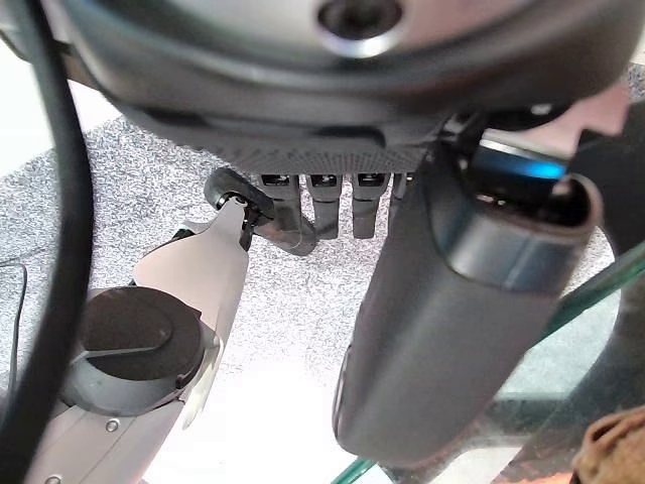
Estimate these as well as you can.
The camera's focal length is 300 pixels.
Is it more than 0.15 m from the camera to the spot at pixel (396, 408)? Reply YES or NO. NO
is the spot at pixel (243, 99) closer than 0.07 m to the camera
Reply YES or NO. YES
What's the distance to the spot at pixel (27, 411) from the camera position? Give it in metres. 0.073
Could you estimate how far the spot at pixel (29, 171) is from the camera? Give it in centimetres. 52.6
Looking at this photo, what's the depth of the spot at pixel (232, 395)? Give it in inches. 30.1
